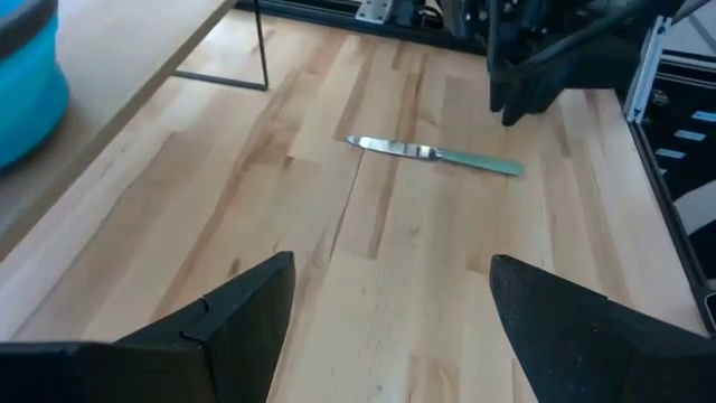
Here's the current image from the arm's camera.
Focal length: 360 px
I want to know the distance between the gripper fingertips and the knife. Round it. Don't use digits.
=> thirty-six centimetres
